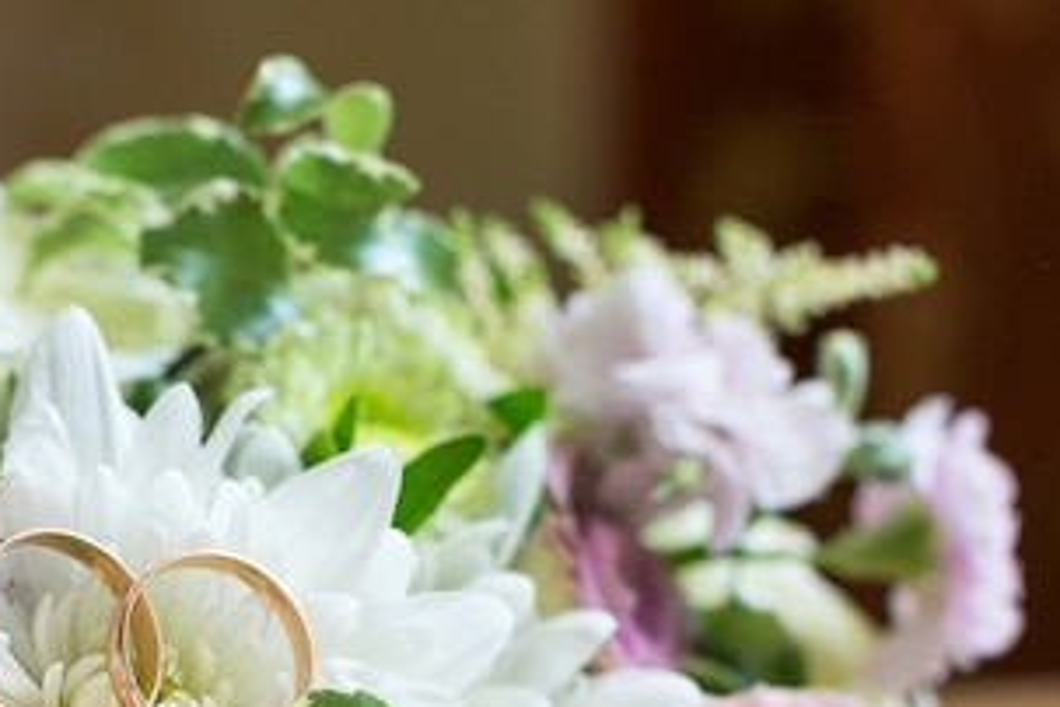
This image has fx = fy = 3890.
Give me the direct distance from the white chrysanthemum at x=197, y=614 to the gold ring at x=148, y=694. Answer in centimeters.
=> 1.2 cm.
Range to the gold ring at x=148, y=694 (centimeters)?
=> 40.3 cm.
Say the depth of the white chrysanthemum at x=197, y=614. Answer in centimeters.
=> 40.9 cm.
